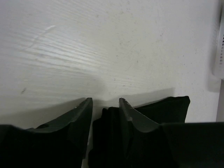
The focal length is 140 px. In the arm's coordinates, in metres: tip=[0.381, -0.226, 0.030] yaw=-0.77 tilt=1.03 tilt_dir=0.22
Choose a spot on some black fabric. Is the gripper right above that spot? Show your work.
Black fabric: at (106, 137)
Where the gripper would land: (97, 99)
Offset right in the picture ≈ 0.011 m
Offset up in the picture ≈ -0.049 m
Picture right, in the arm's axes = (cos(yaw), sin(yaw)) = (cos(-0.77), sin(-0.77)) = (0.718, -0.696)
Picture up, in the arm's axes = (-sin(yaw), cos(yaw)) = (0.696, 0.718)
Move = offset right * picture right + offset up * picture up = 0.011 * (0.718, -0.696) + (-0.049) * (0.696, 0.718) = (-0.026, -0.043) m
Target = tip + move = (0.381, -0.226) + (-0.026, -0.043) = (0.355, -0.269) m
Distance to move = sqrt((-0.026)^2 + (-0.043)^2) = 0.050 m
Lined up (within 0.02 m)? 0.050 >= 0.02, so no
